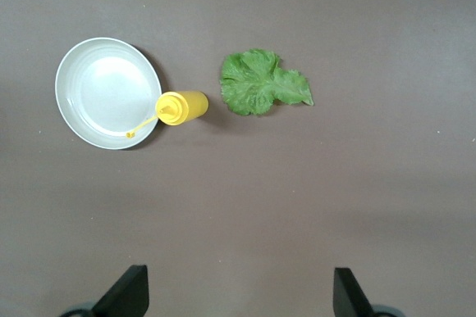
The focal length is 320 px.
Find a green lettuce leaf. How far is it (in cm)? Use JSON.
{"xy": [254, 80], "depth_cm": 55.6}
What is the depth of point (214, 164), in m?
0.61
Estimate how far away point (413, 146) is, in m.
0.58
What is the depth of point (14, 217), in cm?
66.1
